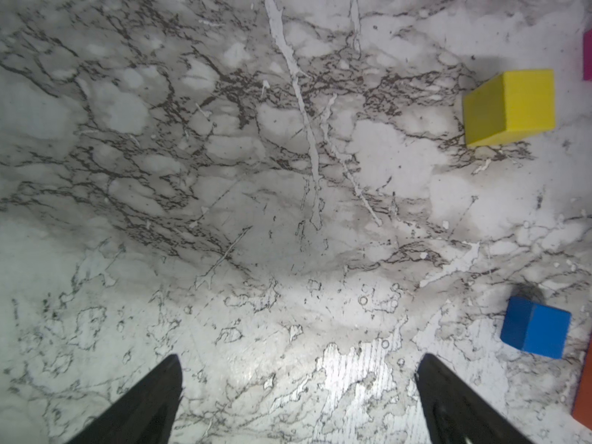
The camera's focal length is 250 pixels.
In the left-right direction, the yellow cube located at <508, 108> is displaced from the claw by four inches right.
In the left-right direction, the blue cube located at <535, 326> is displaced from the claw by six inches right.
Along where the gripper points, the separation between its tips and the yellow cube located at <508, 108> is three inches.
